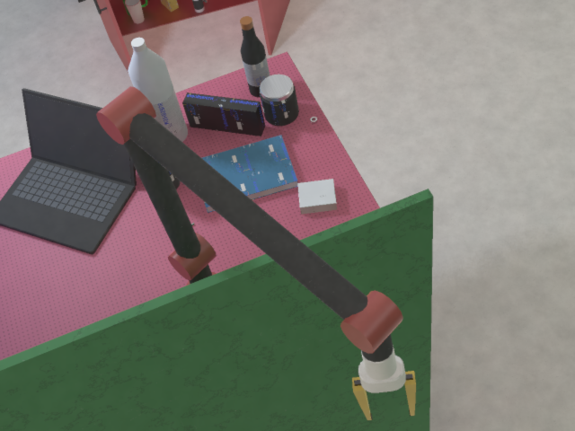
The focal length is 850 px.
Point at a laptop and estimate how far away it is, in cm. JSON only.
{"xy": [68, 176], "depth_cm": 209.5}
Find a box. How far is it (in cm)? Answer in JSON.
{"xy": [224, 114], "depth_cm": 207.5}
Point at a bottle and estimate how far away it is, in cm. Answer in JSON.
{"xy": [156, 87], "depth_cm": 196.1}
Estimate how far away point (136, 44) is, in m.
1.90
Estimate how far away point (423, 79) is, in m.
3.38
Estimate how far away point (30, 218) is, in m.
2.03
